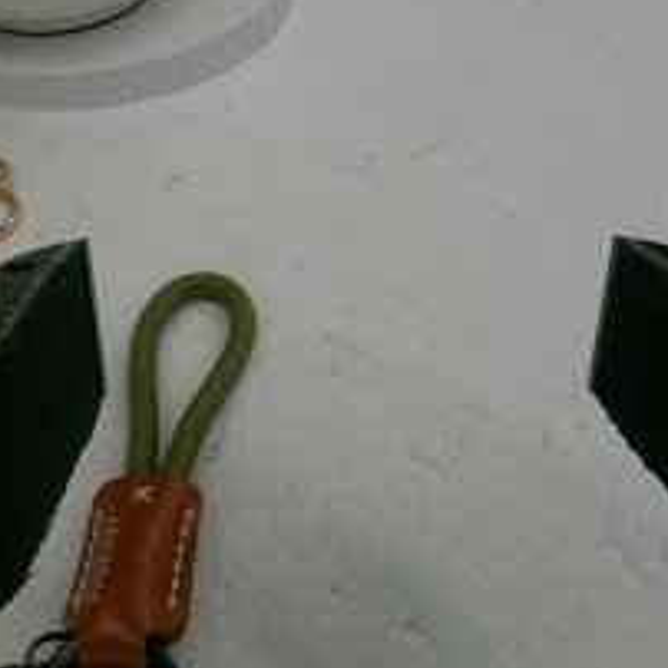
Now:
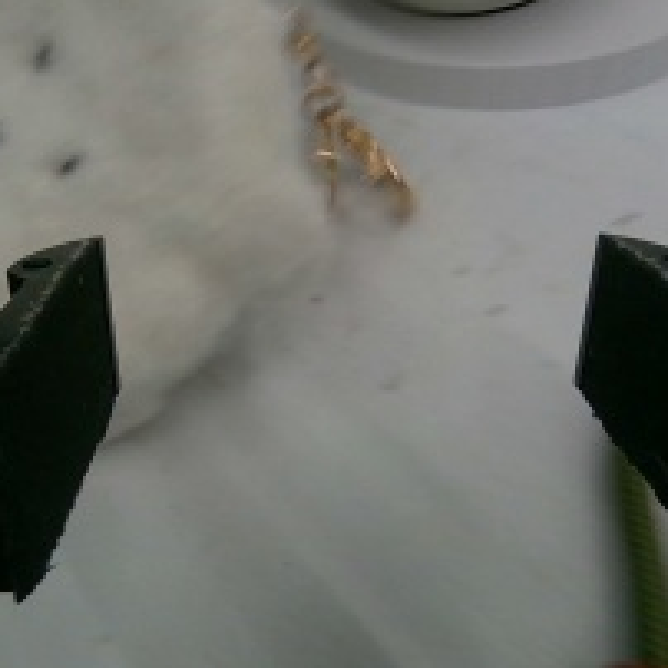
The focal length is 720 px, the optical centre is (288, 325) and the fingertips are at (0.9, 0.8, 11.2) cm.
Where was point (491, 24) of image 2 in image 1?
[84, 38]
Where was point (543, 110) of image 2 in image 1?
[128, 104]
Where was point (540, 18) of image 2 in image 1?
[123, 29]
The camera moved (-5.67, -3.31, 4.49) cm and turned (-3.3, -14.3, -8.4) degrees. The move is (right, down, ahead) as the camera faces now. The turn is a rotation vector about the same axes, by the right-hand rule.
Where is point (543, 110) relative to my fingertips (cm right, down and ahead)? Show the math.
In image 1: (128, 104)
Lens distortion: small
Without the rotation = (128, 104) rotated by (3.3, 14.3, 8.4) degrees = (345, 54)
Shift in x = 345 - 543 = -198 px
Pixels from centre = 345 - 288 = 57 px
Depth = (focal length * move right - pixels from centre * move ahead) / shift = (720 * (-5.67) - 57 * 4.49) / (-198) = (-4082.4 - 255.93) / (-198) = -4338.33 / (-198) = 21.9 cm
Right of the camera = (x - centre x) * depth / focal length = (543 - 288) * 21.9 / 720 = 7.8 cm
Down from the camera = (y - centre y) * depth / focal length = (110 - 325) * 21.9 / 720 = -6.5 cm
Offset = (right, down, depth) - fingertips = (7.8, -6.5, 21.9) - (0.9, 0.8, 11.2) = (6.9, -7.3, 10.7) cm
Between the fingers? no
